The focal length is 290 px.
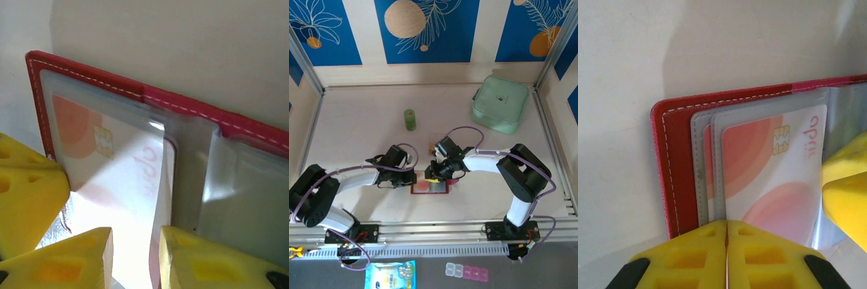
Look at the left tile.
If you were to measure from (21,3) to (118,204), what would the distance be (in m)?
0.088

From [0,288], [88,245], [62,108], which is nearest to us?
[0,288]

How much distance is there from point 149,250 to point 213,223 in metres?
0.035

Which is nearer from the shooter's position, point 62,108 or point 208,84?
point 208,84

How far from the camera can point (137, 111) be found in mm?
84

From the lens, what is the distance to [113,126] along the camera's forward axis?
0.091m

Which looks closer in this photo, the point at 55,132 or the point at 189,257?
the point at 189,257

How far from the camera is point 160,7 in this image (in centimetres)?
7.3

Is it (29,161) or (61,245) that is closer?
(61,245)

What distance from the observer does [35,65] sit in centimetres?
11.1

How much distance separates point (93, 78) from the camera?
0.096 m

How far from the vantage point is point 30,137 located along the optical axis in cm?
15.6

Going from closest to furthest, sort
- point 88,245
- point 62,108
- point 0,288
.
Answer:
point 0,288, point 88,245, point 62,108

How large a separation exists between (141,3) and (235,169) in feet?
0.163

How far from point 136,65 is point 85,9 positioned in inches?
1.01

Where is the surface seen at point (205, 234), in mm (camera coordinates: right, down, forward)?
(18, 26, 86)

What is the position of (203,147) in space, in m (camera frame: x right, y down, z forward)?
(0.015, 0.001, 0.075)

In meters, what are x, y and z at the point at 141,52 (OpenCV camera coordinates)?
(-0.001, -0.027, 0.083)

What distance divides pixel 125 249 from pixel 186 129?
0.215 feet

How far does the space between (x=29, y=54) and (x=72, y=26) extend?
27 mm

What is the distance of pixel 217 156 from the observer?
0.239ft

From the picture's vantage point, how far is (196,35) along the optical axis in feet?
0.230

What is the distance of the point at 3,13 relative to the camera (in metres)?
0.123
